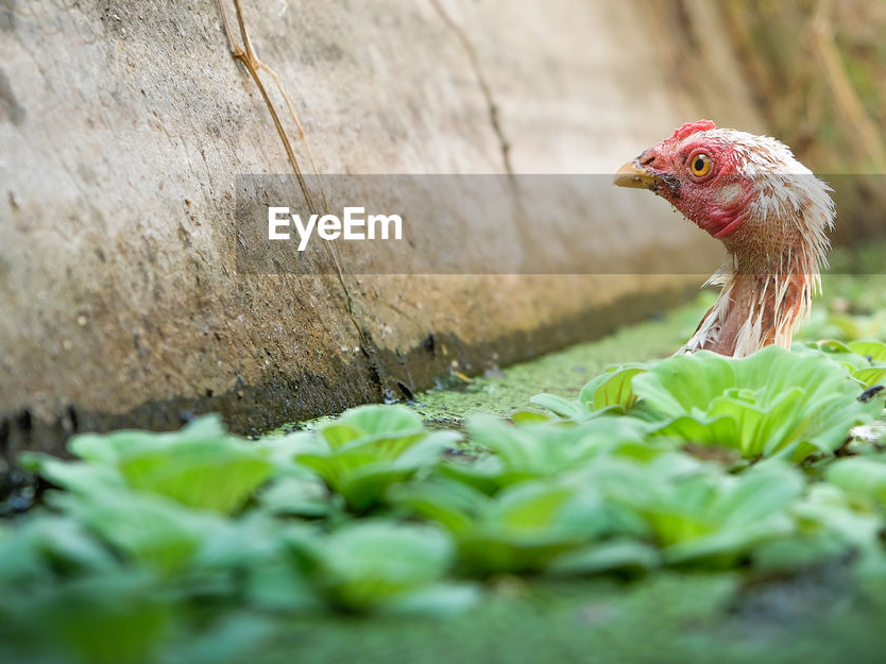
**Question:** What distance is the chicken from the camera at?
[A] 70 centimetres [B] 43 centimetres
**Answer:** A

